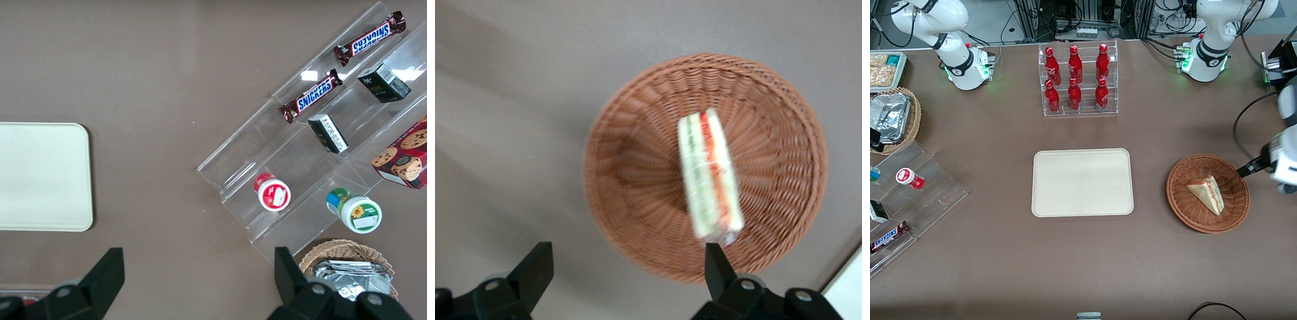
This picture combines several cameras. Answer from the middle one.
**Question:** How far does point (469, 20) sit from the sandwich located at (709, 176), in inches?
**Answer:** Looks like 14.7 inches.

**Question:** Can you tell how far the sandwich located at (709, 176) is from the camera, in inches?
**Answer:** About 10.5 inches.

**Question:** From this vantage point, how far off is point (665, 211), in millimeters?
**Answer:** 382 millimeters, roughly.

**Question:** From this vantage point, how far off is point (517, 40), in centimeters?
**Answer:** Approximately 34.6 centimeters.

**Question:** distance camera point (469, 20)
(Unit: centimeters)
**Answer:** I'd say 34.4 centimeters.

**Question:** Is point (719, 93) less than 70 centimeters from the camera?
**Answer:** yes

